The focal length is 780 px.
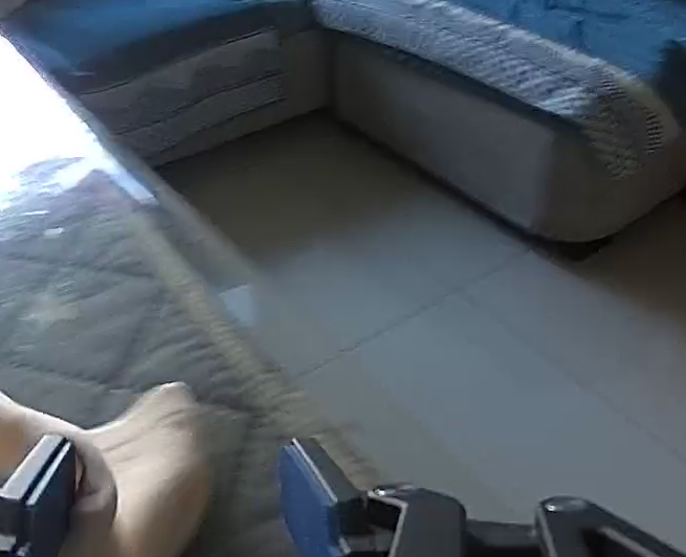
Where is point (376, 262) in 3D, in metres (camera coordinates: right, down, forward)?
(0.063, -0.030, 1.445)

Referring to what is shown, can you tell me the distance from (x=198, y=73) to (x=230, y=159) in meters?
0.24

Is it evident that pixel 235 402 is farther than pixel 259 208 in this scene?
No

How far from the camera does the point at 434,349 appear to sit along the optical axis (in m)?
1.26

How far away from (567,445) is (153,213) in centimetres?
92.2

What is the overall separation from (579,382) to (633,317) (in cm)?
20.9

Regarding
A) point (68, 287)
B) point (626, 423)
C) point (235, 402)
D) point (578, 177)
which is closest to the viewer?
point (235, 402)

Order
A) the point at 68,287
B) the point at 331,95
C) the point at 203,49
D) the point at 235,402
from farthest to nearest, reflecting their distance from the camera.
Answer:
the point at 331,95, the point at 203,49, the point at 68,287, the point at 235,402

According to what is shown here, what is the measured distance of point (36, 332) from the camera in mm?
266

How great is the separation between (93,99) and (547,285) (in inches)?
36.81

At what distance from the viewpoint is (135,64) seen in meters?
1.47

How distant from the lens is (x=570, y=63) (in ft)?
4.24

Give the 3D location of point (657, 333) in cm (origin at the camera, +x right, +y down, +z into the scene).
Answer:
(56.1, 9.6, 129.4)

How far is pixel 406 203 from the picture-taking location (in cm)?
159.9

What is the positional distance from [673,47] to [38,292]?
1.33 metres

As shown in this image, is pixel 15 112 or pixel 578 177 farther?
pixel 578 177

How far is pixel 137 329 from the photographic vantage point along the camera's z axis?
270 mm

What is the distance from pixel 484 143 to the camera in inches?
57.55

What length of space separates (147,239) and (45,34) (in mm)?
1425

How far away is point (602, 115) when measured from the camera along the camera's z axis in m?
1.23

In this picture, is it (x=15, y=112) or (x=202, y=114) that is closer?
(x=15, y=112)

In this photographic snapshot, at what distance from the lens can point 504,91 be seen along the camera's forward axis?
135.0cm

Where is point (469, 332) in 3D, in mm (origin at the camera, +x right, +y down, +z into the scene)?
(215, 90, 1299)
